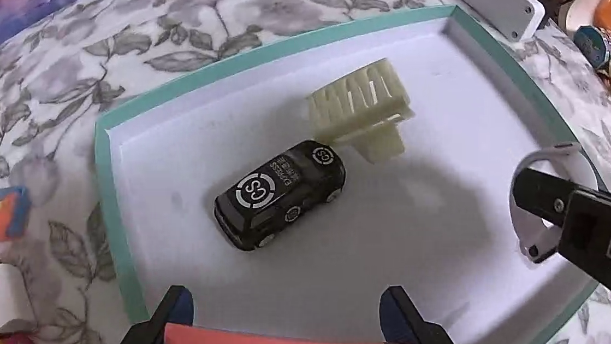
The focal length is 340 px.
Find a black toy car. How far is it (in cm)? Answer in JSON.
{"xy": [280, 193], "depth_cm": 15.7}
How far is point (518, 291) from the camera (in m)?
0.159
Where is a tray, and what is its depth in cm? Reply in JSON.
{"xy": [105, 179], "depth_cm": 17.2}
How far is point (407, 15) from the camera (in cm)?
21.5
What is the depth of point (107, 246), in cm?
18.3
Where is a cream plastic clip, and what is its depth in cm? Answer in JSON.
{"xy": [362, 108], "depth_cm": 15.7}
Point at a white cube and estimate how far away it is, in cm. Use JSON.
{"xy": [4, 299], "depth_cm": 14.7}
